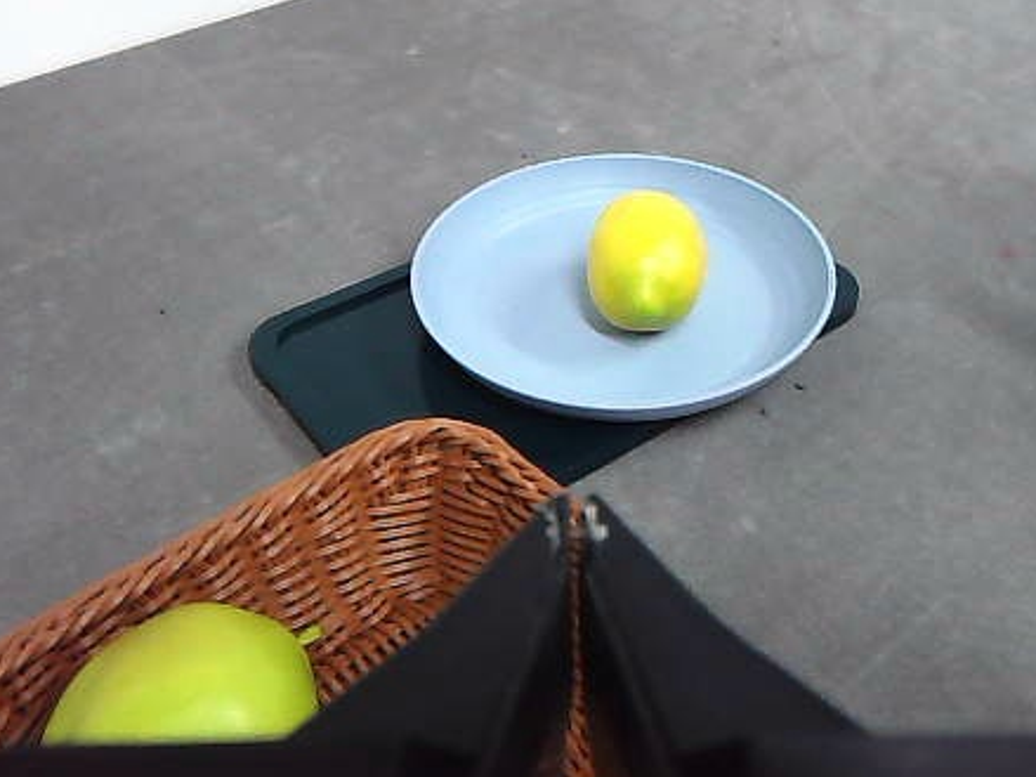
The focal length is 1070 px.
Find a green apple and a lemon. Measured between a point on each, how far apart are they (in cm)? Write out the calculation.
Green apple: pixel (208, 669), depth ~ 29.1 cm
Lemon: pixel (647, 249), depth ~ 48.1 cm
Offset across the image ~ 18.2 cm
Depth offset = 48.1 - 29.1 = 19.0 cm
Distance = sqrt(offset across the image**2 + depth offset**2) = sqrt(18.2**2 + 19.0**2) = 26.3 cm
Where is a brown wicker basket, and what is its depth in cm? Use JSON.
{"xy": [355, 549], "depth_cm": 37.9}
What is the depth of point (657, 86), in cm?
71.5
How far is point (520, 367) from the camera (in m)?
0.49
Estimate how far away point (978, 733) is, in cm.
36.2
